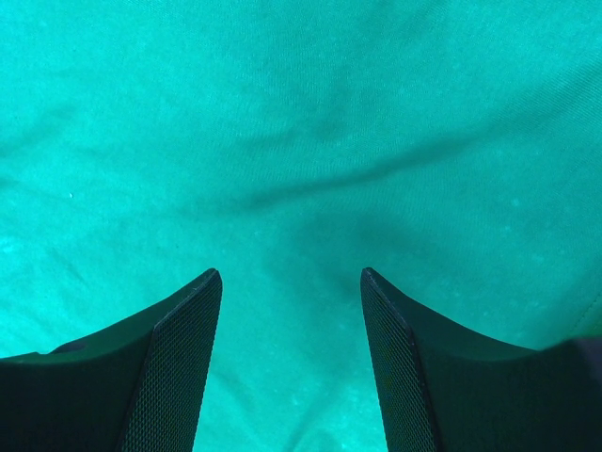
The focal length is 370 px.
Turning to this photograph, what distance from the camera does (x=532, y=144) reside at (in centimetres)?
14.1

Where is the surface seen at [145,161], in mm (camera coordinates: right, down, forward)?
(-80, -34, 187)

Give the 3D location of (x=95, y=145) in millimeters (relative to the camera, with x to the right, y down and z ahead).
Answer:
(-109, -43, 191)

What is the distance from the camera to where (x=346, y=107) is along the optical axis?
0.154 m

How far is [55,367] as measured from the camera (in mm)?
51

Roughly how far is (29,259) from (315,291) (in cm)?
18.7

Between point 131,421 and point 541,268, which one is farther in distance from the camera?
point 541,268

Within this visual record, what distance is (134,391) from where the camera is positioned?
0.073 metres

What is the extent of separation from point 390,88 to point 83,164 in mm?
163

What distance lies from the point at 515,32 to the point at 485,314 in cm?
11.7

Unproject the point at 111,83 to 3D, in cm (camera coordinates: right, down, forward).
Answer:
(-9.2, -7.0, 17.6)

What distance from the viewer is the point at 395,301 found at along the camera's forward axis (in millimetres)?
105

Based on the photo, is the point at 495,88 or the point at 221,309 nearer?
the point at 495,88

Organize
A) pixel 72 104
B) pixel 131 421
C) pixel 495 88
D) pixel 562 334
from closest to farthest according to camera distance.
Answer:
pixel 131 421 → pixel 495 88 → pixel 562 334 → pixel 72 104

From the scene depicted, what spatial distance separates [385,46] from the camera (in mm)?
142

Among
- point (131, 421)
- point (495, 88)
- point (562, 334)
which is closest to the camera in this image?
point (131, 421)

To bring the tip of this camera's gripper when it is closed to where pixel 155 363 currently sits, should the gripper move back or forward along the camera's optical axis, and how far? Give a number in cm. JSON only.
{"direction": "back", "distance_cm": 6.5}

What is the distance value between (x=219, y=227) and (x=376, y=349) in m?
0.105

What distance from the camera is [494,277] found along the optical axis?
6.42 inches

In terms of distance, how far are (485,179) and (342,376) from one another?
0.127 meters

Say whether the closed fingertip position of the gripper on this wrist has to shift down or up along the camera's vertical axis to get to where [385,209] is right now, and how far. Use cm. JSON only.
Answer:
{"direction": "up", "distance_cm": 2.8}

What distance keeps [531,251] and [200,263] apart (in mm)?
160

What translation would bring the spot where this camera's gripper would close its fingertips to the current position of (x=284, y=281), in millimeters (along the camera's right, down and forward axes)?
(-4, 8, 43)

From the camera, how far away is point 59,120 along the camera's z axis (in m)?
0.191

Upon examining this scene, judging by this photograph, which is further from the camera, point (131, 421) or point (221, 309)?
point (221, 309)

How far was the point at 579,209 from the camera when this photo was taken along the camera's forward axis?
0.145 m

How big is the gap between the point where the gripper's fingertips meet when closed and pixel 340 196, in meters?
0.045
